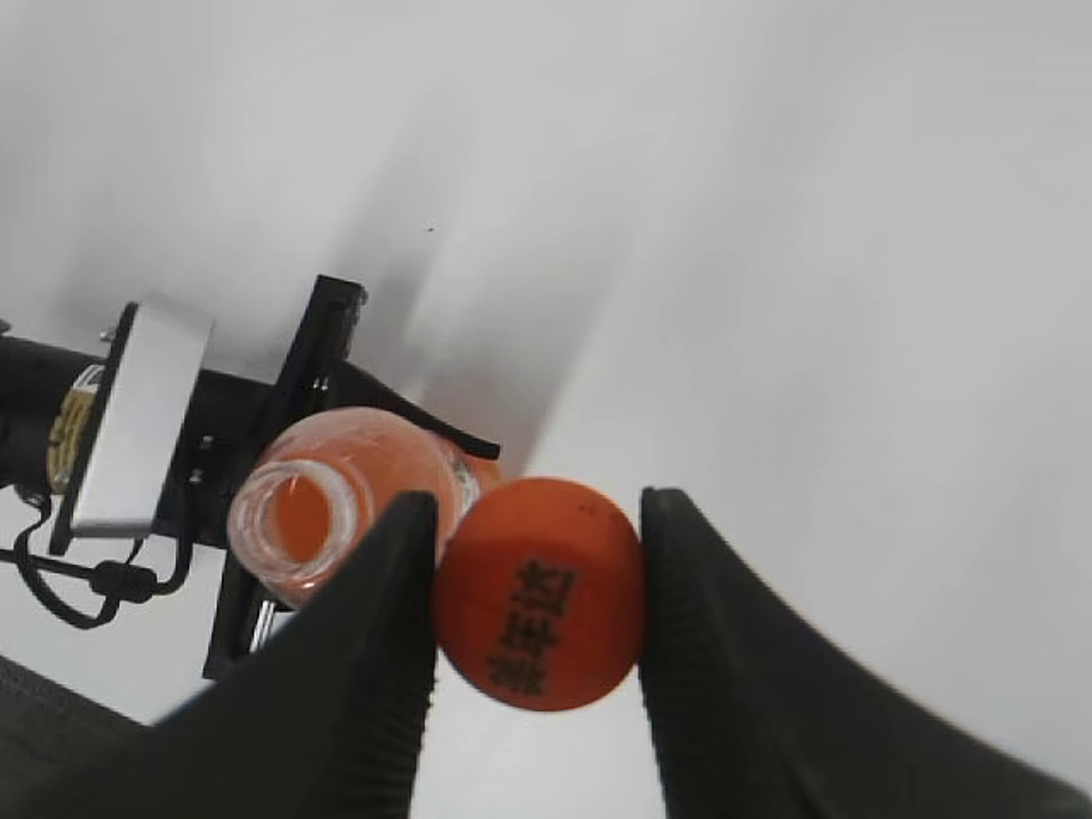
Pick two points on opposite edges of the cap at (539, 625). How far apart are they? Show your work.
Actual size: about 3.0 cm
Opposite edges: (539, 478), (539, 712)
Size in pixels = 712 - 478 = 234 px
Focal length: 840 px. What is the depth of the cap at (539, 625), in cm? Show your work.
Distance from the camera = focal length * actual size / size in pixels = 840 * 3.0 / 234 = 10.8 cm
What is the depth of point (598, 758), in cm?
40.6
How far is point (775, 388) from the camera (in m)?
0.416
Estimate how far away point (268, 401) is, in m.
0.320
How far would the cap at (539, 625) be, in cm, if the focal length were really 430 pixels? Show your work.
Distance from the camera = focal length * actual size / size in pixels = 430 * 3.0 / 234 = 5.5 cm
